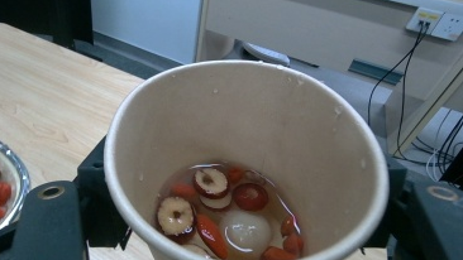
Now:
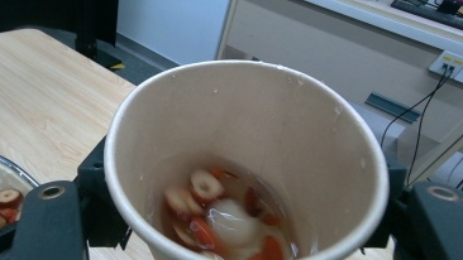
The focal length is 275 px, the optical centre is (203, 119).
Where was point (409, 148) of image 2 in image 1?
[396, 111]
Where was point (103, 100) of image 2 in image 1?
[75, 81]
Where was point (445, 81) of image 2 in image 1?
[423, 38]
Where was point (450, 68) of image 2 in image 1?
[426, 24]
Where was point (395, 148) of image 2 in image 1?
[383, 113]
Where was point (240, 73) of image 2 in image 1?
moved
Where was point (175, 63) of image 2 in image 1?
[158, 56]
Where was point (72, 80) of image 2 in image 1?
[42, 66]
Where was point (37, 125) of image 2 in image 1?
[7, 110]
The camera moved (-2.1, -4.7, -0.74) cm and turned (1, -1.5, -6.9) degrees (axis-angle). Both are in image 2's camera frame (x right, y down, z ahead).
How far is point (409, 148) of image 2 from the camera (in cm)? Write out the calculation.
In image 1: (396, 111)
Lens distortion: small
With the camera's turn undone = (396, 111) rotated by (-1, 1.5, 6.9) degrees = (406, 140)
Disparity in y = 140 - 148 = -8 px, too small to triangulate
Estimated depth ≈ 143.7 cm
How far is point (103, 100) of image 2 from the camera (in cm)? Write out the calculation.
In image 1: (75, 81)
Lens distortion: small
With the camera's turn undone = (75, 81) rotated by (-1, 1.5, 6.9) degrees = (89, 72)
Disparity in y = 72 - 100 = -28 px
Pixels from centre = 72 - 119 = -47 px
Depth = (focal length · move down - pixels from centre · move ahead) / disparity = (275 · (-4.7) - (-47) · (-0.74)) / (-28) = (-1292.5 - 34.78) / (-28) = -1327.28 / (-28) = 47.4 cm
